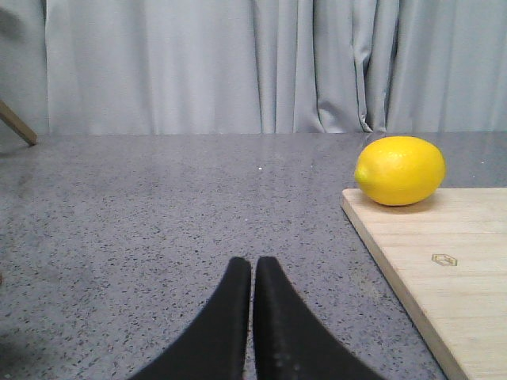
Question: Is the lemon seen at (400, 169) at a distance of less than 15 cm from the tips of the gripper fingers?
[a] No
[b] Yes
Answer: a

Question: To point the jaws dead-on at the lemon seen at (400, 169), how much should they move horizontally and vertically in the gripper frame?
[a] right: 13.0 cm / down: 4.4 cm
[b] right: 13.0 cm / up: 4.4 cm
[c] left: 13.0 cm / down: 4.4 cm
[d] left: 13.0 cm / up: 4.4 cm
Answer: a

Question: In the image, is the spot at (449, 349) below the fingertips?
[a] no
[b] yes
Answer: b

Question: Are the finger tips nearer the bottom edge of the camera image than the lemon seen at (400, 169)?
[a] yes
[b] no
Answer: a

